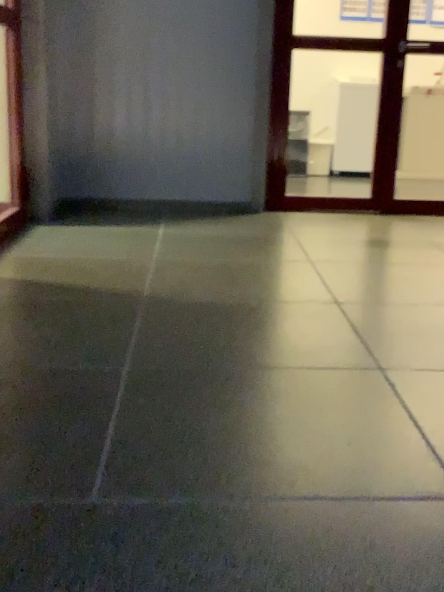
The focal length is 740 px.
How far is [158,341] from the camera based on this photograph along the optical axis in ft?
7.53

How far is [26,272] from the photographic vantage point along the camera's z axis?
307 cm

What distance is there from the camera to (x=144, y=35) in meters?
4.41

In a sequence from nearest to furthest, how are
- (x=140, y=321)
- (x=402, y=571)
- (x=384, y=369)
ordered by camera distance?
(x=402, y=571)
(x=384, y=369)
(x=140, y=321)

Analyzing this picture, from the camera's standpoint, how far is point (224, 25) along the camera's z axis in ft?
14.4

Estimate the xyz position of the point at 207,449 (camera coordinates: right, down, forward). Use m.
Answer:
(-0.03, 0.33, 1.65)

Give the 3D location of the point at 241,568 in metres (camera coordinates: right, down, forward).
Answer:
(0.03, 0.44, 1.25)

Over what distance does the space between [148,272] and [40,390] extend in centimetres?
128

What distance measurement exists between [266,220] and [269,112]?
0.67 meters

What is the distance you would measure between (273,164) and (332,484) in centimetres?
334

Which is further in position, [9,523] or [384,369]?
[384,369]

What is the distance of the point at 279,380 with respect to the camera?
204 cm

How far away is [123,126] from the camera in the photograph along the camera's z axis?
4548mm

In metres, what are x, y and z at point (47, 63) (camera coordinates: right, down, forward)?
(-1.02, -1.35, 4.31)

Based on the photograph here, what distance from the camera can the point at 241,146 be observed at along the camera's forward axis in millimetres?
4594

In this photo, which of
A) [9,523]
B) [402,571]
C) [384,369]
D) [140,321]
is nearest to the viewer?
[402,571]

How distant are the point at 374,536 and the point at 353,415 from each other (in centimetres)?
52

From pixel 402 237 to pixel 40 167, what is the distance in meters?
2.08

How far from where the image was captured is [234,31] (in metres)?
4.40

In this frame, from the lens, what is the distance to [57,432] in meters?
1.70

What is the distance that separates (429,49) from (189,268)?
2.44 m

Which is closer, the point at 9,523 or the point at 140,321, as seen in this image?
the point at 9,523

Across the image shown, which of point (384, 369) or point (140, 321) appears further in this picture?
point (140, 321)
